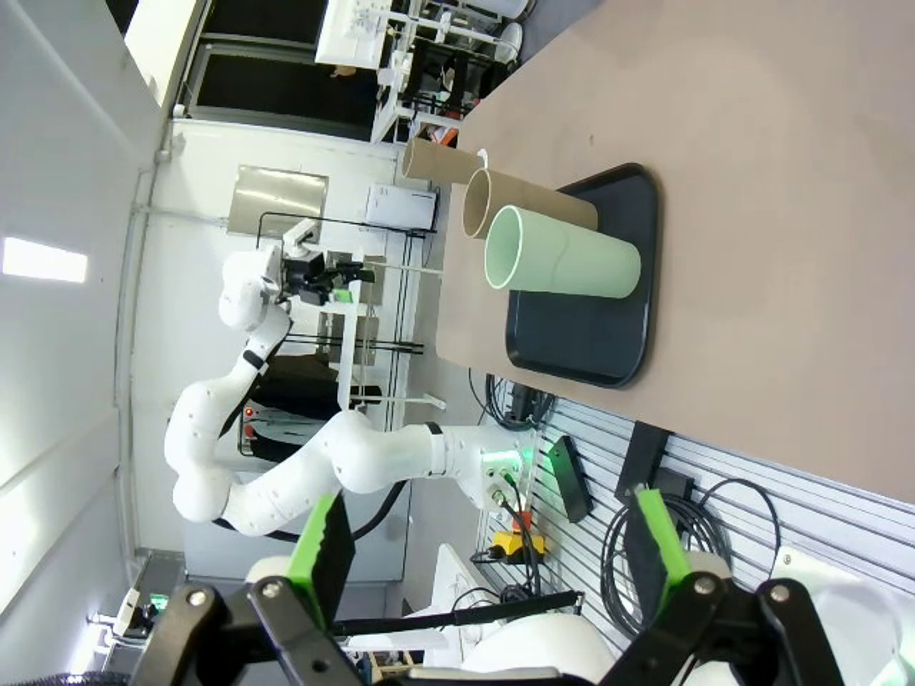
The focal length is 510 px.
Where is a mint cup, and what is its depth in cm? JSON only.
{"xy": [541, 253], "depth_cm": 48.4}
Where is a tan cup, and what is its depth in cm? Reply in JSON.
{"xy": [491, 189], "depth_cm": 55.6}
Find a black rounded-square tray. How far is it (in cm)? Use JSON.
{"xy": [589, 339], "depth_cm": 62.9}
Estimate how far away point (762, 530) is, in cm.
50.3
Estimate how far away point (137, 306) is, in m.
3.820
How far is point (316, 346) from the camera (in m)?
4.314
